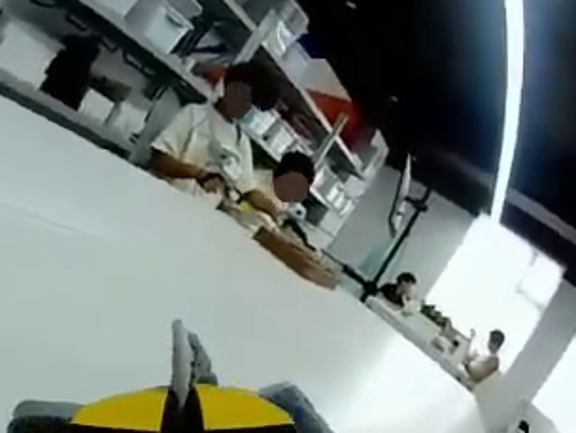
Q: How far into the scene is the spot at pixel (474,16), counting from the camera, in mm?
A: The depth is 2402 mm.
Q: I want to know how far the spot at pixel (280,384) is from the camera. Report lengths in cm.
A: I'd say 27.0 cm.
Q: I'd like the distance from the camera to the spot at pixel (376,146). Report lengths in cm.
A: Somewhere near 526.1 cm.
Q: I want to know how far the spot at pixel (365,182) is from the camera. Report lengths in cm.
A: 515.1 cm, roughly.
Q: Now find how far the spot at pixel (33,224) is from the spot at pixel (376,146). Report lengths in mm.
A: It's about 5258 mm.
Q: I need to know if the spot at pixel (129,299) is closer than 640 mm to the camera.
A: Yes
